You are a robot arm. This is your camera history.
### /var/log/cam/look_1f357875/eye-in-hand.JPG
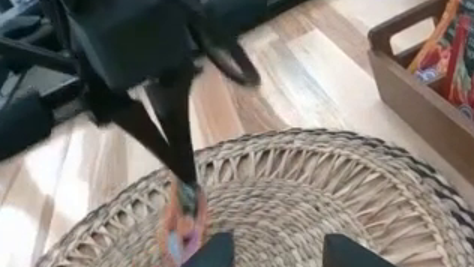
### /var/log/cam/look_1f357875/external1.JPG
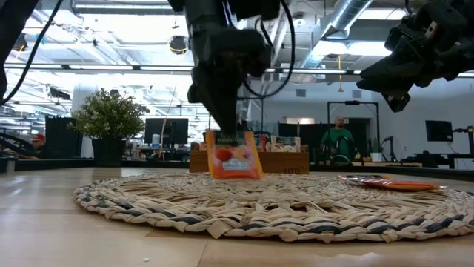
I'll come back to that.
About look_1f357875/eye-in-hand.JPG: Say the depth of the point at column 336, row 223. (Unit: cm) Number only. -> 32.1
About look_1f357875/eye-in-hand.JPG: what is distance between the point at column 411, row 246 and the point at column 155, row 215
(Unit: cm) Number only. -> 21.9
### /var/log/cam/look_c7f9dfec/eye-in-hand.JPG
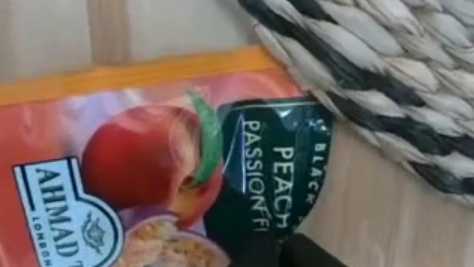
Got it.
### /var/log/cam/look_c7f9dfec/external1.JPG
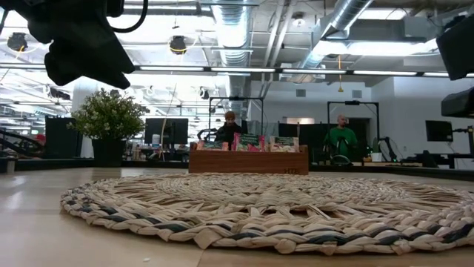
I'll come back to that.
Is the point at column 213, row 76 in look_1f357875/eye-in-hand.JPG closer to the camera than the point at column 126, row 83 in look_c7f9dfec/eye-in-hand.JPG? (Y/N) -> N
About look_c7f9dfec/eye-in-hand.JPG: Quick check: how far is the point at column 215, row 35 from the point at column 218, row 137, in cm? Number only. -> 1.8
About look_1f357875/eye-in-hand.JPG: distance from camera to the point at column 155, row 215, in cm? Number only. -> 41.6
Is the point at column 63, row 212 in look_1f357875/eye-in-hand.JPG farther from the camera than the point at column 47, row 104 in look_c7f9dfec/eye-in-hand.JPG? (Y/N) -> Y
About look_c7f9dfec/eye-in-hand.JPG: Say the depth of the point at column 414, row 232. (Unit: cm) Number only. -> 9.3
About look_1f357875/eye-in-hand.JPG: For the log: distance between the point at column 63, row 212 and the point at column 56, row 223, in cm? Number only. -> 1.5
